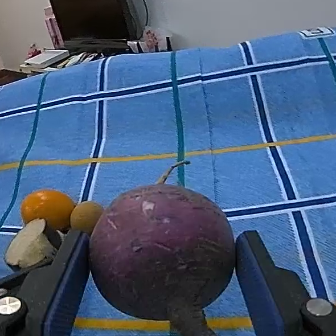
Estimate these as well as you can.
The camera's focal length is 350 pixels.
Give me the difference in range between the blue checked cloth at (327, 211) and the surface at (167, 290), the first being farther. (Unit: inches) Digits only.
4

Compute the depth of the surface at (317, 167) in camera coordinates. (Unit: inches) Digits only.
10

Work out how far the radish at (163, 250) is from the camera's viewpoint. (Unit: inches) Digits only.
4

